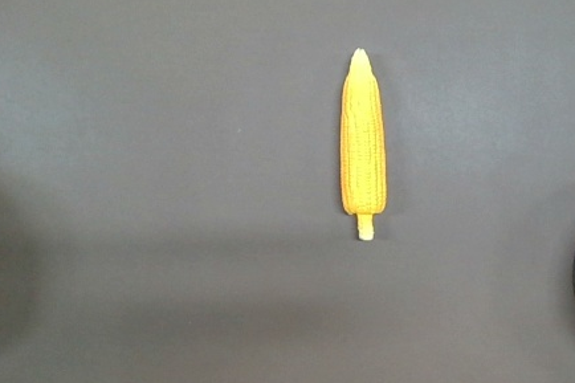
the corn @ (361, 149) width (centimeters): 5
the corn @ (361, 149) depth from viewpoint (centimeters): 55
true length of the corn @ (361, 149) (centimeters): 21
